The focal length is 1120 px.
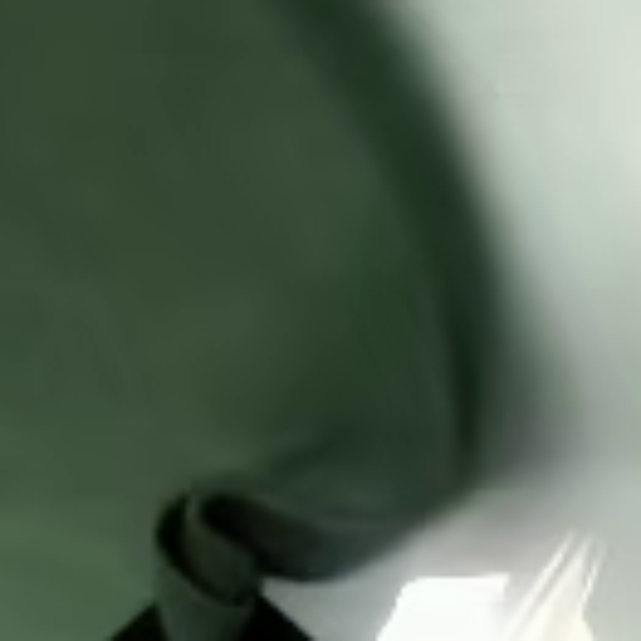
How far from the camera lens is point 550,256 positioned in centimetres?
14.6

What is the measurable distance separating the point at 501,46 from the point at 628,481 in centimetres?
6.0

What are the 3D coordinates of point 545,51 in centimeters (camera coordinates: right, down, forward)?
(2.6, -3.1, 13.5)

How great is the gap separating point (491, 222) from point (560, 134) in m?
0.015

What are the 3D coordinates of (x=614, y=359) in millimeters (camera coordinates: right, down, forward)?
(37, 5, 148)

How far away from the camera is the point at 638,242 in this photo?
0.457ft

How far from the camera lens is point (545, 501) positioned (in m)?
0.164

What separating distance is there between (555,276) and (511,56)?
0.092ft

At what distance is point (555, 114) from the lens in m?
0.138

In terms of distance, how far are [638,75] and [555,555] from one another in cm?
7.1

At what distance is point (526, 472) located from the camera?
16.3cm

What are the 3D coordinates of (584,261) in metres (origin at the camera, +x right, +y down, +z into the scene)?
(0.032, -0.007, 0.144)

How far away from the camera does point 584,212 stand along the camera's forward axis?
141 mm

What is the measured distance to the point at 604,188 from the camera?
0.454ft

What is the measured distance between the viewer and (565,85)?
0.445ft

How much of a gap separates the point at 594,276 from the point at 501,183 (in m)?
0.016

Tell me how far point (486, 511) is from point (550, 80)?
0.216 feet

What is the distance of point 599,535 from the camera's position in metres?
0.161
